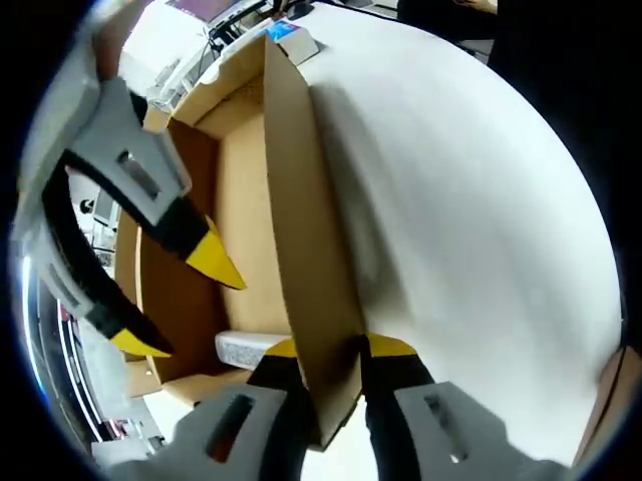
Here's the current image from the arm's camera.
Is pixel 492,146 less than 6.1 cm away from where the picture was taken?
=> No.
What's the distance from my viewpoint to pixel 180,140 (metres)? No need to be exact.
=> 0.19 m.
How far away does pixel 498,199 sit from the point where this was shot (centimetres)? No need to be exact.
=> 12 cm.
